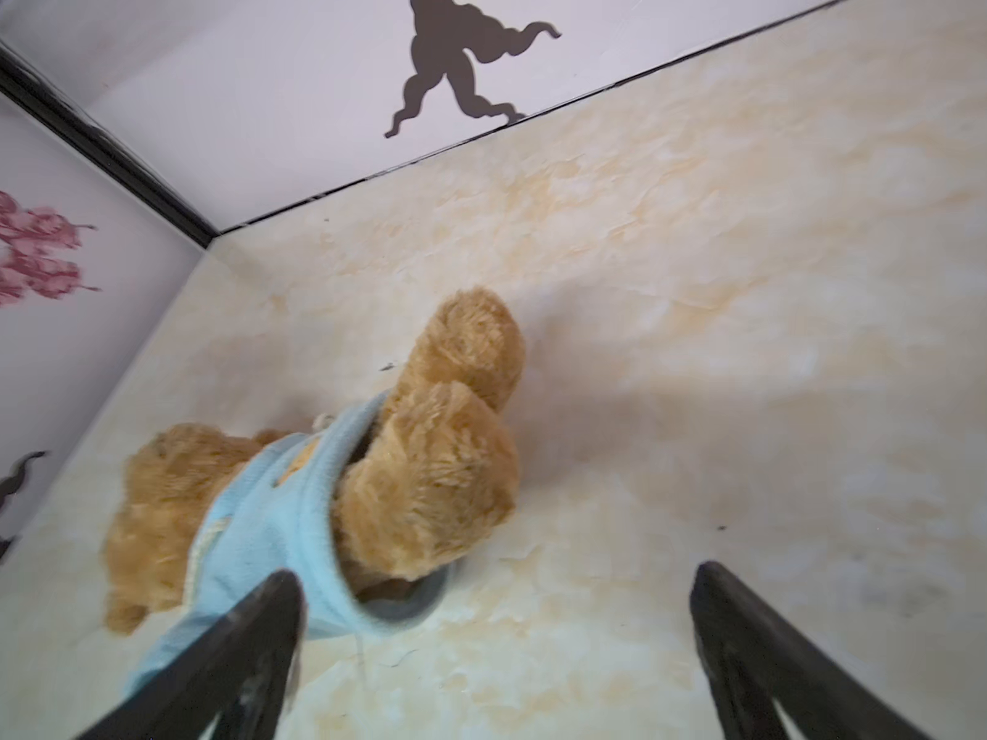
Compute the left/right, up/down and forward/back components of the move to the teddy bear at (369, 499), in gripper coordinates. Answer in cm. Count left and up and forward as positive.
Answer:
(4.7, -3.4, 5.9)
